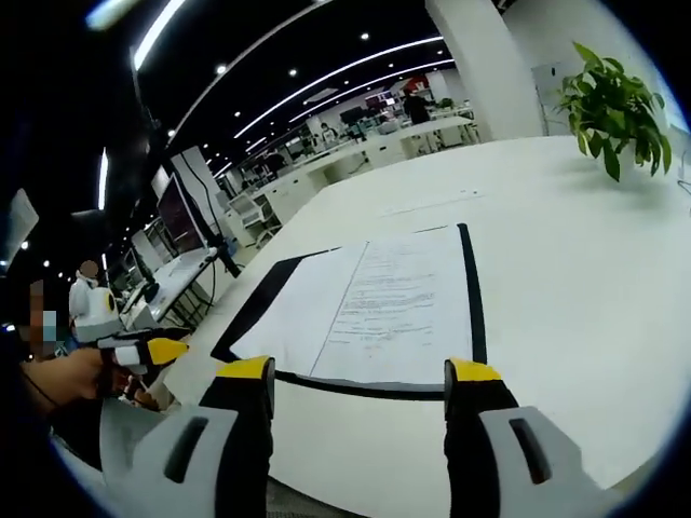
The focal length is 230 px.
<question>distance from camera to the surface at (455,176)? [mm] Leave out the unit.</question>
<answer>609</answer>
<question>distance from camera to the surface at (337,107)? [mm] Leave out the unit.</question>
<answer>5373</answer>
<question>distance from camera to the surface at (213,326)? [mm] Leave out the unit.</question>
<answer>477</answer>
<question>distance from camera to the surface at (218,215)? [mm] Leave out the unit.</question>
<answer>3693</answer>
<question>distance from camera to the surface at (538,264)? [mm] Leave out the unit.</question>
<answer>240</answer>
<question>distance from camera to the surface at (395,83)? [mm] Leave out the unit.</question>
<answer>5079</answer>
